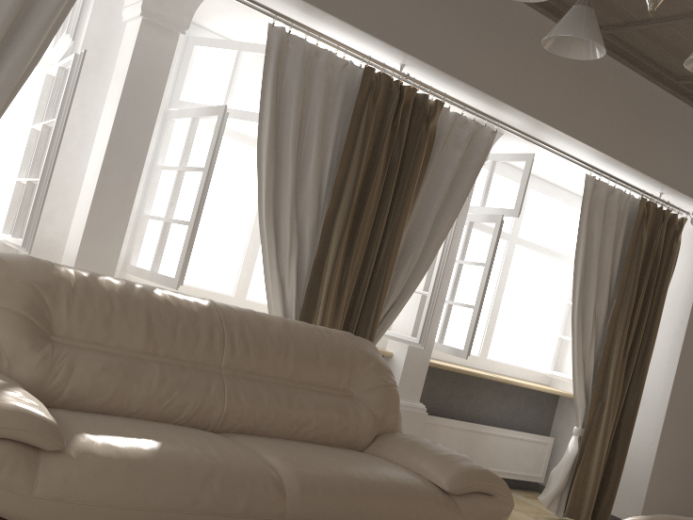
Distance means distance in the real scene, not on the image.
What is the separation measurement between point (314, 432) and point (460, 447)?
2789mm

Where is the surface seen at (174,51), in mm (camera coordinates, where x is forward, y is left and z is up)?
(4035, 833, 1011)

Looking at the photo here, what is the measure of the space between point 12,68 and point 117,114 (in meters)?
0.68

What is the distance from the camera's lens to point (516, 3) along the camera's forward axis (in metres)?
4.57

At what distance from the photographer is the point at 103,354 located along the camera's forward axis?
2781 millimetres

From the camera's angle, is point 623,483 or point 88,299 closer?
point 88,299

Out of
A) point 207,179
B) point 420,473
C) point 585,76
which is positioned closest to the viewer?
point 420,473

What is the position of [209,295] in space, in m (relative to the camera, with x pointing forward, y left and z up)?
(4.81, 0.79, -0.20)

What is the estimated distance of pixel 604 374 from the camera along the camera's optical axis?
5.54 metres

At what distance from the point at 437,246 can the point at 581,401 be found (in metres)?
1.70

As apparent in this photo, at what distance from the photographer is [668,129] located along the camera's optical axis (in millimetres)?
5465

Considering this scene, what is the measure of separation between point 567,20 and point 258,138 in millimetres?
2055

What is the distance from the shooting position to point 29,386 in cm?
259

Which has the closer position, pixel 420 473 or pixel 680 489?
pixel 420 473

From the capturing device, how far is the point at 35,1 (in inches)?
132

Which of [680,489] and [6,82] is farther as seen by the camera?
[680,489]

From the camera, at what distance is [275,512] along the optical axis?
2535 millimetres

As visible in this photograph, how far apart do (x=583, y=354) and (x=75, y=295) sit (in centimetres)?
371

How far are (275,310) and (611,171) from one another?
2662 millimetres

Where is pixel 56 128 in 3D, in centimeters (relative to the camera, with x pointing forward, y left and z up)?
(356, 125, 56)

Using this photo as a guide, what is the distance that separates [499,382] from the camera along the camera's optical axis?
6112mm

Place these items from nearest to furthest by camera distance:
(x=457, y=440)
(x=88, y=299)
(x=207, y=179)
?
(x=88, y=299)
(x=207, y=179)
(x=457, y=440)

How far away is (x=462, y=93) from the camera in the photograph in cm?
462
